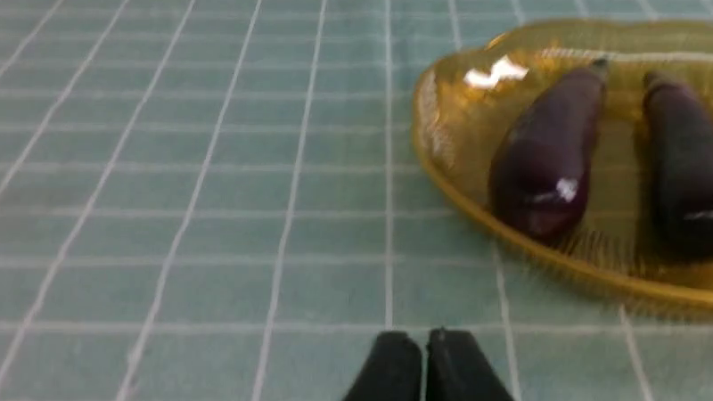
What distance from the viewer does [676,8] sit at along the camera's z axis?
1.884ft

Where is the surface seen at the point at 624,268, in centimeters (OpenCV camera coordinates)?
(11.7, 3.0, 34.7)

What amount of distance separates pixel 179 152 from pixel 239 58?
0.113 m

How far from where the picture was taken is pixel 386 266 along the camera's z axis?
1.156ft

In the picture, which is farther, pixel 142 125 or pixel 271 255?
pixel 142 125

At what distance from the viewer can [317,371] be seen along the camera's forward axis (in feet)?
1.004

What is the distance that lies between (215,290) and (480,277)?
11.3cm

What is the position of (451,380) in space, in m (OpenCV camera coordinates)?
(0.012, 0.022, 0.097)

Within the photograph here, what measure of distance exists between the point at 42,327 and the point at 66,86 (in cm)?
20.7

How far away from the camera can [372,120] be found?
45.5 centimetres

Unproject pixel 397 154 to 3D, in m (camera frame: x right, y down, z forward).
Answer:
(0.022, -0.024, 0.427)

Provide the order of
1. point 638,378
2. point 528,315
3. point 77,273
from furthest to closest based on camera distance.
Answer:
point 77,273, point 528,315, point 638,378

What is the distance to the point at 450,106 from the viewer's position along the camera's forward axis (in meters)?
0.421

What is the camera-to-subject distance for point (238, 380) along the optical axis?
0.304 metres

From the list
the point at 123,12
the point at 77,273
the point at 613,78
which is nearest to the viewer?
the point at 77,273

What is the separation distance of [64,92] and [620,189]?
1.055 ft

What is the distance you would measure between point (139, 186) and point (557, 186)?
0.675 feet

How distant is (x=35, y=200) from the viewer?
39.9 cm

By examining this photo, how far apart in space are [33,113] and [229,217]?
0.510ft

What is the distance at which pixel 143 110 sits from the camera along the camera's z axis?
0.468m

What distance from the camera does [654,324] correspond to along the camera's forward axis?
0.319 meters

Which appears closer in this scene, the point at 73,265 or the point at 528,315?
the point at 528,315
